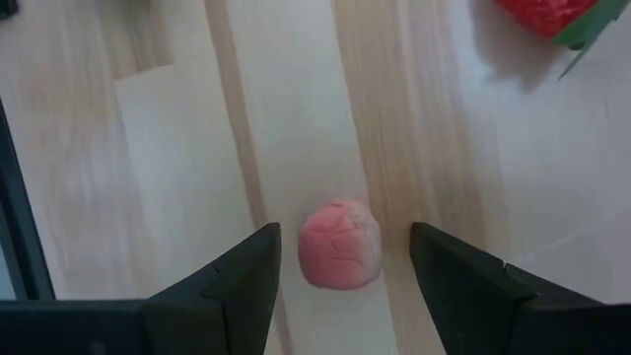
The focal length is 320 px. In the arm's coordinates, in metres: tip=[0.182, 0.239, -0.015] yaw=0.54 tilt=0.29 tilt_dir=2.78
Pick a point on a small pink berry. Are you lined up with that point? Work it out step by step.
Small pink berry: at (339, 245)
Going straight down, the gripper lands at: (348, 234)
Gap right in the image ≈ -0.001 m
Gap up in the image ≈ 0.000 m
Image right, in the arm's axes = (cos(yaw), sin(yaw)) = (cos(0.54), sin(0.54)) = (0.858, 0.514)
Image up, in the arm's axes = (-sin(yaw), cos(yaw)) = (-0.514, 0.858)
Move = gap right × image right + gap up × image up = -0.001 × (0.858, 0.514) + 0.000 × (-0.514, 0.858) = (-0.001, -0.001) m
Target = tip + move = (0.182, 0.239) + (-0.001, -0.001) = (0.181, 0.238) m
Distance to move = √((-0.001)² + (-0.001)²) = 0.001 m
Lined up (within 0.02 m)? 0.001 < 0.02, so yes
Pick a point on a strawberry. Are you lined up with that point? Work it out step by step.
Strawberry: at (547, 18)
Going straight down, the gripper lands at: (348, 234)
Gap right in the image ≈ 0.051 m
Gap up in the image ≈ 0.062 m
Image right, in the arm's axes = (cos(yaw), sin(yaw)) = (cos(0.54), sin(0.54)) = (0.858, 0.514)
Image up, in the arm's axes = (-sin(yaw), cos(yaw)) = (-0.514, 0.858)
Move = gap right × image right + gap up × image up = 0.051 × (0.858, 0.514) + 0.062 × (-0.514, 0.858) = (0.012, 0.079) m
Target = tip + move = (0.182, 0.239) + (0.012, 0.079) = (0.194, 0.318) m
Distance to move = √(0.012² + 0.079²) = 0.080 m
Lined up (within 0.02 m)? 0.080 ≥ 0.02, so no
